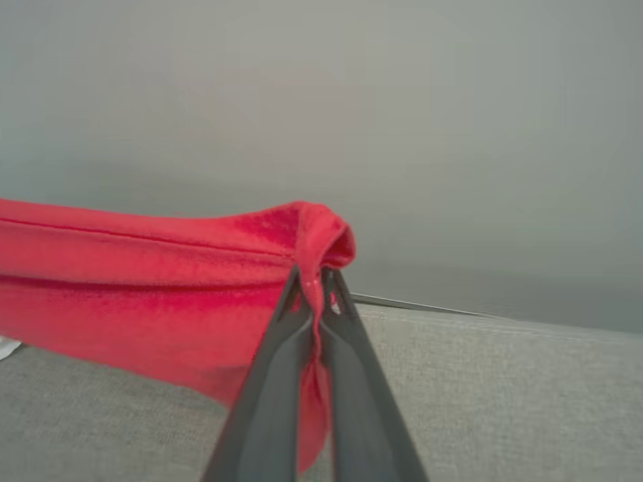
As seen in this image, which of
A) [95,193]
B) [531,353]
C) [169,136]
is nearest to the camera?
[531,353]

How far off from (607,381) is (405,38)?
263mm

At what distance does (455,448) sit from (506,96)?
0.252 meters

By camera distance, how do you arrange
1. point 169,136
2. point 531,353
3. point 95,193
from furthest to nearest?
point 95,193 → point 169,136 → point 531,353

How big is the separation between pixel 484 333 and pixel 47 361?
0.280m

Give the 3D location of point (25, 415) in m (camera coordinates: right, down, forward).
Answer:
(-0.162, 0.096, 0.166)

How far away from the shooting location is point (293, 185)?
0.342 m

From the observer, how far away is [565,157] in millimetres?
293

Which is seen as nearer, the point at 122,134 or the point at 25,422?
the point at 25,422

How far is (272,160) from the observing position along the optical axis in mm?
330

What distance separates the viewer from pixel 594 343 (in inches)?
8.77

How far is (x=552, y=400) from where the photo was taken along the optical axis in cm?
19.1

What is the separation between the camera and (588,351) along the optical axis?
0.218 metres

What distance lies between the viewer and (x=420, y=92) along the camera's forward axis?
271mm

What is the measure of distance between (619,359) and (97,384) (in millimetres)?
322

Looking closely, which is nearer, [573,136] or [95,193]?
[573,136]

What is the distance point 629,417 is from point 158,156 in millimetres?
426

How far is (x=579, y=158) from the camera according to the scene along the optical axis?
0.292 meters

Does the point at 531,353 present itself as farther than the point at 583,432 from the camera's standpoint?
Yes

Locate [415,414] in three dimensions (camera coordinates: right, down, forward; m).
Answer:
(0.051, 0.094, 0.182)

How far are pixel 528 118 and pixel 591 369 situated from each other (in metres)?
0.192

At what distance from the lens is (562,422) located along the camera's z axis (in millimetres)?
182

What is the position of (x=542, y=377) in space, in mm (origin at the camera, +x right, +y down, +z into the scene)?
(132, 82, 201)
